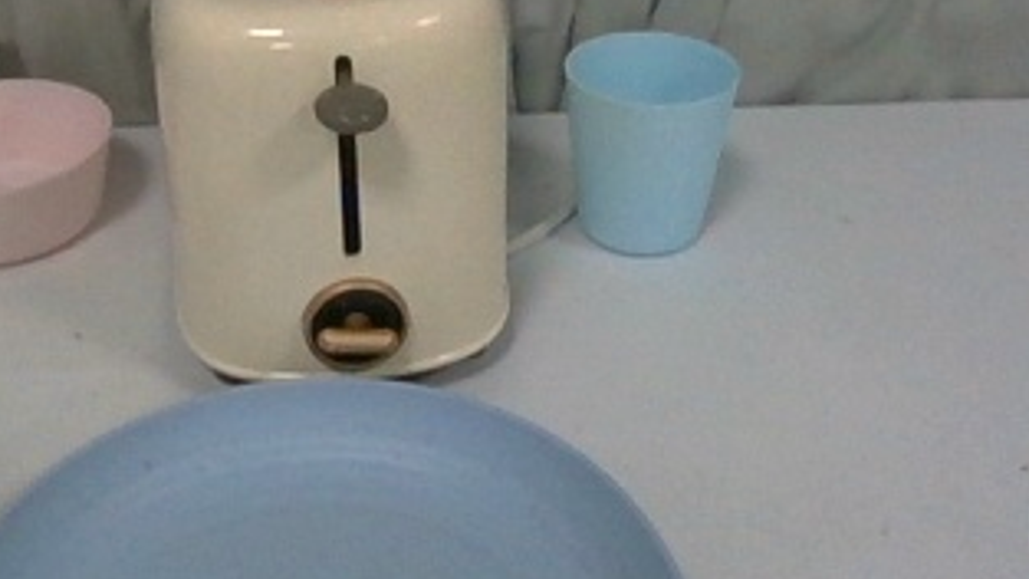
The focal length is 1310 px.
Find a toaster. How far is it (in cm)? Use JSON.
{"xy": [330, 87], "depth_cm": 44.3}
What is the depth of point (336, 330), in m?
0.484
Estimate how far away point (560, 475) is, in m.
0.439
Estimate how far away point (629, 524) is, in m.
0.415
